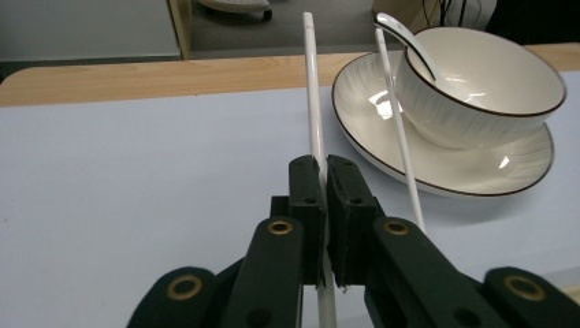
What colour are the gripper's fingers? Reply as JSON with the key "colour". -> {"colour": "black"}
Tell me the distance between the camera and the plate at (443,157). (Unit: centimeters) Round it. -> 24
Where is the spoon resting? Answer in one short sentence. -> The spoon is resting in the bowl.
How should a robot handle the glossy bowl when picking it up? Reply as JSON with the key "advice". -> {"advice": "Take the spoon out first, then grip the rim gently and lift slowly, as the bowl may be breakable."}
